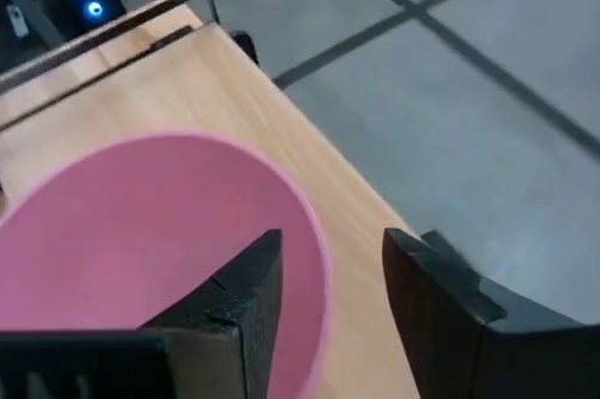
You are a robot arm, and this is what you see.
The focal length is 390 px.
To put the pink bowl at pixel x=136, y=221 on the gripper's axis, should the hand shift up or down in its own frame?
down
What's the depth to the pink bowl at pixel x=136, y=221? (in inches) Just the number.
8.4
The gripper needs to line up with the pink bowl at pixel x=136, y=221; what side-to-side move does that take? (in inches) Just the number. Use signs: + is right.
-4.1
